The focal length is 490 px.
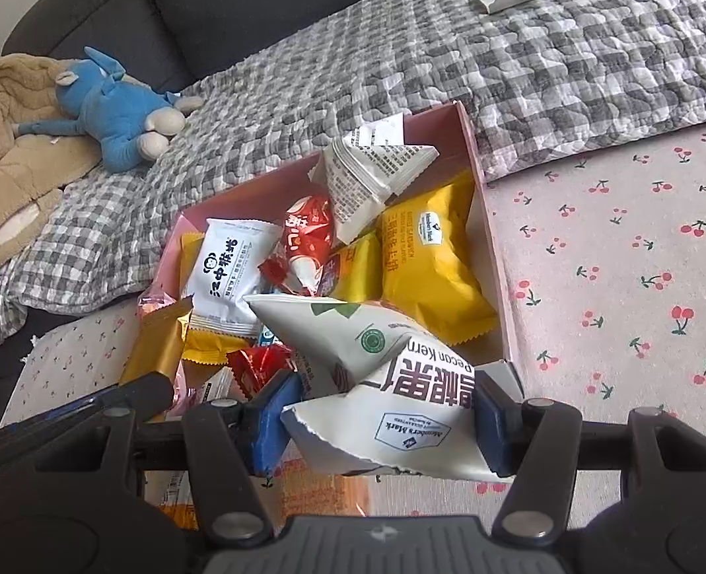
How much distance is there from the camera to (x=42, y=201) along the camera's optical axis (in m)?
0.708

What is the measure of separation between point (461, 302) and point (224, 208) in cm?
23.9

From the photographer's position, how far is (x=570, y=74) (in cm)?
30.9

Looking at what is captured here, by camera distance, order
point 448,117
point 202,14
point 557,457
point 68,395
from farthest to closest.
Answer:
point 202,14 → point 68,395 → point 448,117 → point 557,457

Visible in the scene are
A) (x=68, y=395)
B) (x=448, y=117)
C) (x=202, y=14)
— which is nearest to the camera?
(x=448, y=117)

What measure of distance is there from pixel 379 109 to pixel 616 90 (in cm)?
18.5

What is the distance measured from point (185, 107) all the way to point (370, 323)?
0.704 meters

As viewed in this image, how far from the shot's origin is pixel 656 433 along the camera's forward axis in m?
0.076

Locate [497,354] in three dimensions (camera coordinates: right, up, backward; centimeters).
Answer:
(6.3, -3.0, -20.7)

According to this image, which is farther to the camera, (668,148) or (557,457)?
(668,148)

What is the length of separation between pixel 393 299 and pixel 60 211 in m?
0.610

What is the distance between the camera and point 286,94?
1.694 feet

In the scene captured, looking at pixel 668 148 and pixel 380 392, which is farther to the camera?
pixel 668 148

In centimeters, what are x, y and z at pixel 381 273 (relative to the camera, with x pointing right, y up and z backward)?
(1.6, 0.7, -27.3)

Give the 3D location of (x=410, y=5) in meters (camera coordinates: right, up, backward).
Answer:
(0.070, 0.359, -0.554)

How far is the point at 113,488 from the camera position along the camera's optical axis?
0.062 metres

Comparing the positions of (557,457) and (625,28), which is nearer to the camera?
(557,457)

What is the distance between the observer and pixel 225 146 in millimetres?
478

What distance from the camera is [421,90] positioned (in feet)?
1.186

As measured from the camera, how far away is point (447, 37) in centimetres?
38.8

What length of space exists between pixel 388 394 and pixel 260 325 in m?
0.205

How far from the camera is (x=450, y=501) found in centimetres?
21.0
